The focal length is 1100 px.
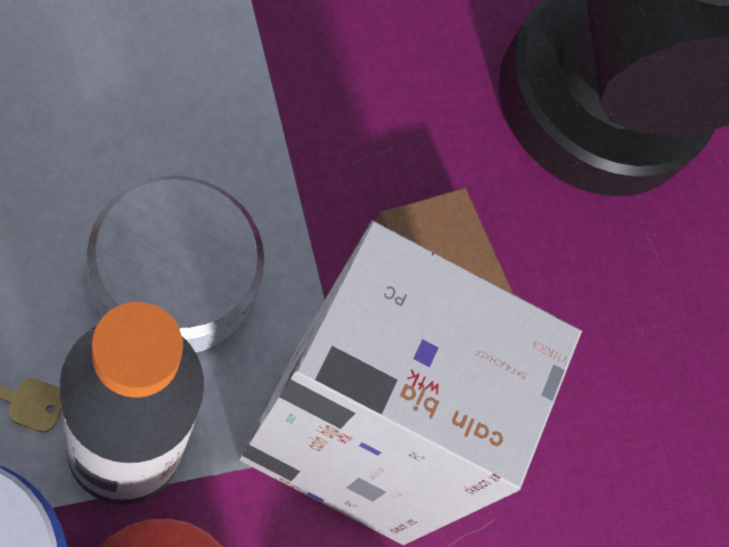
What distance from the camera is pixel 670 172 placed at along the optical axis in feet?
2.023

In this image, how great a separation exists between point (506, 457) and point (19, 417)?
0.798ft

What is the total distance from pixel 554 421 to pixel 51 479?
0.256 m

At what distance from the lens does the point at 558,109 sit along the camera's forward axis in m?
0.605

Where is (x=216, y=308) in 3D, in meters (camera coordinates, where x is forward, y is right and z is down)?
(0.519, -0.070, 0.016)

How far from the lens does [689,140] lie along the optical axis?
0.618m

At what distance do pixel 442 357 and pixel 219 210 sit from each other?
0.591ft

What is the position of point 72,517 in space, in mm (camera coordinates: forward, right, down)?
(505, -136, 113)

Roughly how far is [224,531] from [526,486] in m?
0.156

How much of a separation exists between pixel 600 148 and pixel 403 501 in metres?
0.242

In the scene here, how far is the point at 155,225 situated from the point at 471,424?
20.7 cm

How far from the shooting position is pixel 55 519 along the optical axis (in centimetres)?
41.3

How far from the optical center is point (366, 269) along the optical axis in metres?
0.405

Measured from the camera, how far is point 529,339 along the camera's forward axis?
0.410m

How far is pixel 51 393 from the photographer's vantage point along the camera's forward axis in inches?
20.39

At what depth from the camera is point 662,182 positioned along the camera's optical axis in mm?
634

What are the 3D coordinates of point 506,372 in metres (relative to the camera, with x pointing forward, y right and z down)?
(0.404, 0.052, 0.036)

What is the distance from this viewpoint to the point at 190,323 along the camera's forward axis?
1.684ft
